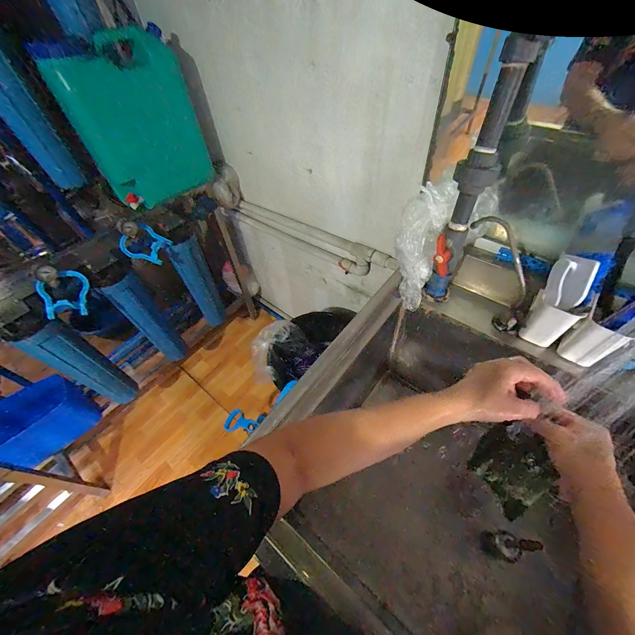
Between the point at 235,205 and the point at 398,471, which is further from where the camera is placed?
the point at 235,205

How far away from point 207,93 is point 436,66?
29.41 inches

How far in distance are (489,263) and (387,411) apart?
49.8cm

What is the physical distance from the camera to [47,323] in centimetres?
78.7

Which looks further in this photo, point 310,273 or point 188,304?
point 188,304

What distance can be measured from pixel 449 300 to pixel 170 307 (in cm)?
115.8

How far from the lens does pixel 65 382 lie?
105.1 centimetres

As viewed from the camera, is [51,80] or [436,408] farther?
[51,80]

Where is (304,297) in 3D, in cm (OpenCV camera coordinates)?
(-6.2, -9.8, 139.0)

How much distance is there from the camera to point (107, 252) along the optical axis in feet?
2.98

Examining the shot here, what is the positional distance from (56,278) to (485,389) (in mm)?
1088

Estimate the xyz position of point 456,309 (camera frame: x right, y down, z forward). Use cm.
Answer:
(34.6, -2.0, 71.0)

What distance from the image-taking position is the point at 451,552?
0.66 meters

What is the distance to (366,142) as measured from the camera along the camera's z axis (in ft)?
2.29

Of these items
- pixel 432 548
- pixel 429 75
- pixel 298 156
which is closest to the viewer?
pixel 429 75

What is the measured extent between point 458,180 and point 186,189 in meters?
0.93

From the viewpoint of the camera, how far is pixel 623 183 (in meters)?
0.70

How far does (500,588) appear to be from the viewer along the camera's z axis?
0.62m

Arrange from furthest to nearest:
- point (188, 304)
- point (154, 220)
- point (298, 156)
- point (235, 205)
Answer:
1. point (188, 304)
2. point (235, 205)
3. point (154, 220)
4. point (298, 156)

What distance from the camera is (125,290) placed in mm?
1009

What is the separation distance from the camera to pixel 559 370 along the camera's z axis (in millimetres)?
566

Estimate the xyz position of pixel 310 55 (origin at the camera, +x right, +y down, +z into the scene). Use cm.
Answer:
(-1.6, -59.2, 64.6)

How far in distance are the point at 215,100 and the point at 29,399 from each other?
3.994 ft
